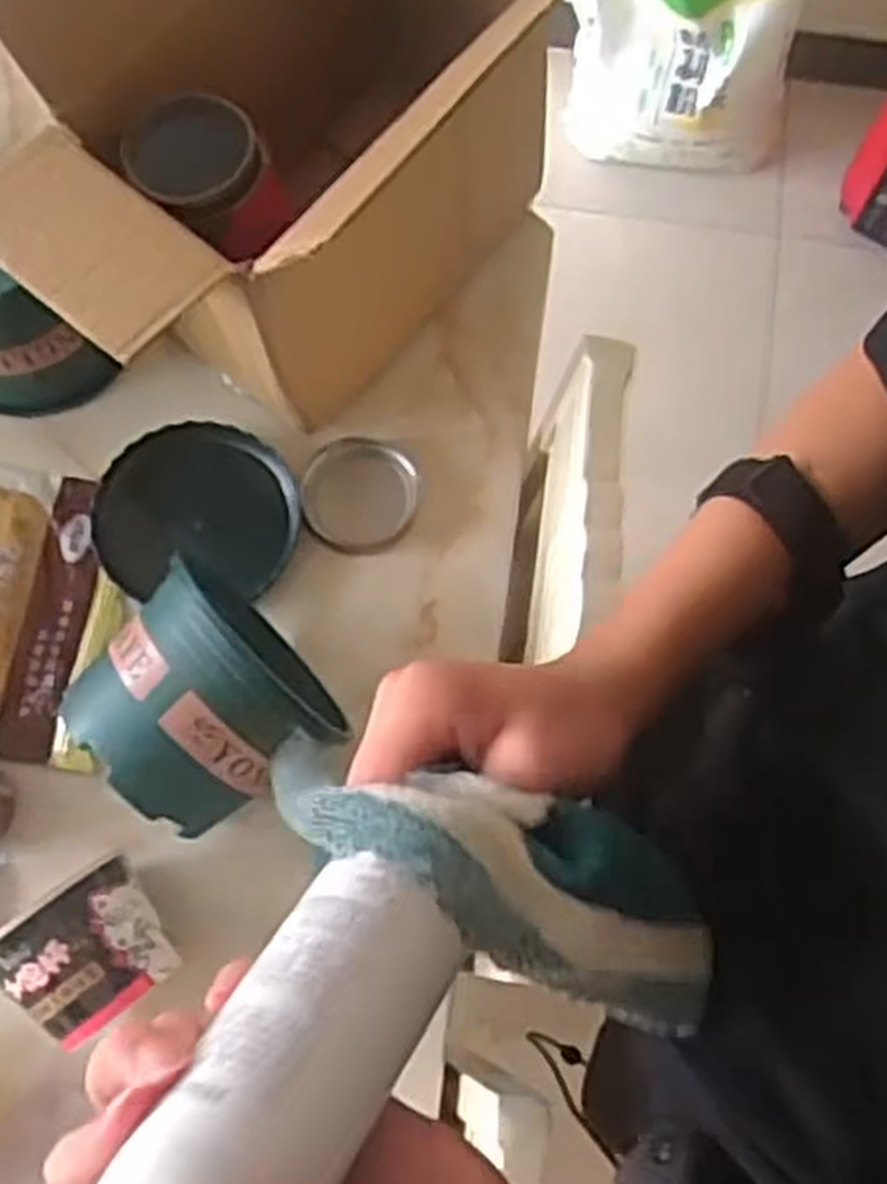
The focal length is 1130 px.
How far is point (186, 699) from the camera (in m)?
0.581
